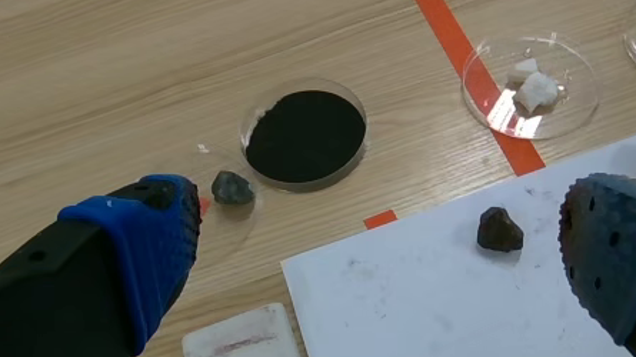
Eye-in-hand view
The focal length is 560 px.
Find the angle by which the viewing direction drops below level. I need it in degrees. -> 57°
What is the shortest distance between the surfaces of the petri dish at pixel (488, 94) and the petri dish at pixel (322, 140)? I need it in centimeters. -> 7.0 cm
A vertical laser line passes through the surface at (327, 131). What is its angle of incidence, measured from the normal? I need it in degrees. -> 2°
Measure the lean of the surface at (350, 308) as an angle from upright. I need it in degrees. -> 89°
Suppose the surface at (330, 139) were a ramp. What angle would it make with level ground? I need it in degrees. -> 2°
